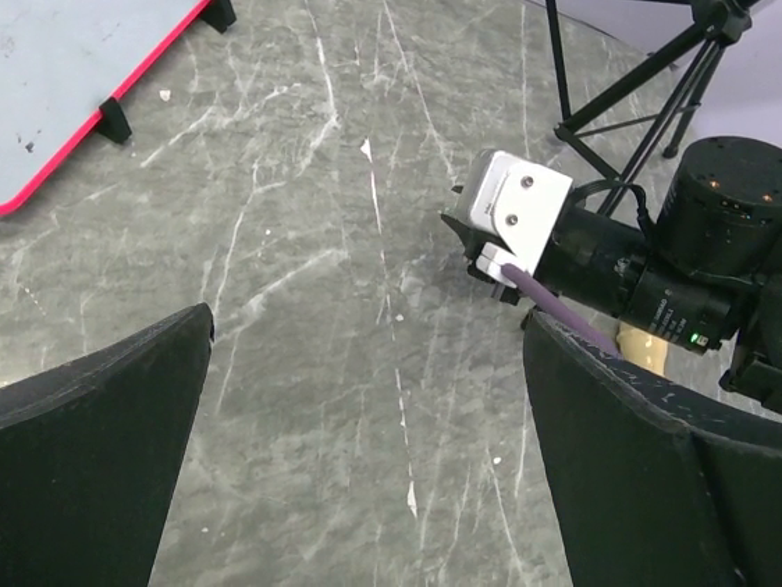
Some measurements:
Input: How far apart sideways are the gripper tips and the whiteboard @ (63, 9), and in what direction?
Output: 19.9 centimetres to the left
Input: Distance from the jaw tips to the whiteboard along the approach axis?
Output: 24.7 centimetres
